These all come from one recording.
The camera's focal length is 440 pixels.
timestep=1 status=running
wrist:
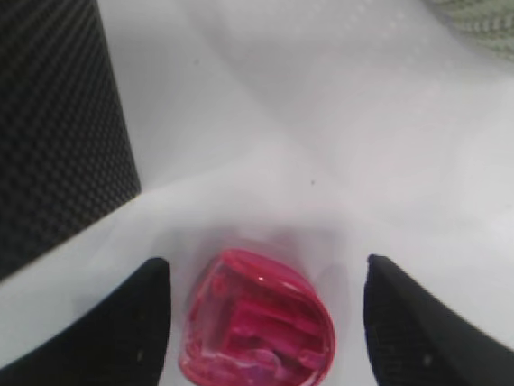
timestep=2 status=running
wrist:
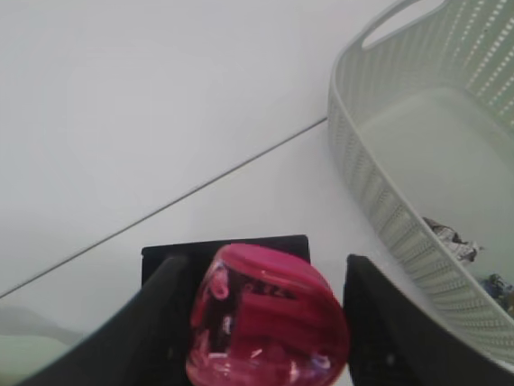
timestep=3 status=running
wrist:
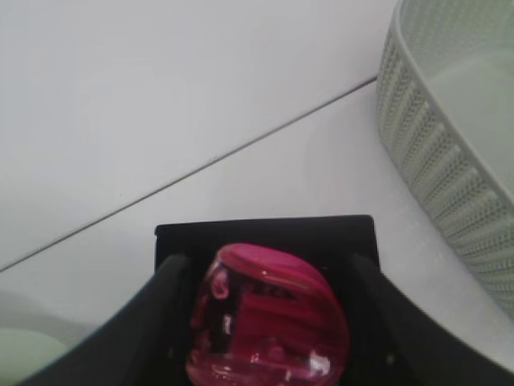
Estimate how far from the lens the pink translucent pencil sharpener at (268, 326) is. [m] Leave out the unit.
0.109
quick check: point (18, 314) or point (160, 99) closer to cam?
point (18, 314)
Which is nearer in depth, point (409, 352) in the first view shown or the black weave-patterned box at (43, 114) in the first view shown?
black weave-patterned box at (43, 114) in the first view shown
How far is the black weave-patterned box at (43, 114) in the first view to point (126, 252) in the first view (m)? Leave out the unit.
0.067
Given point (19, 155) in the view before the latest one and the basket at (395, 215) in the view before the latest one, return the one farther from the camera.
point (19, 155) in the view before the latest one
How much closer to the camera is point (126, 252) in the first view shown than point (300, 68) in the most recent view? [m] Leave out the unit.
0.152
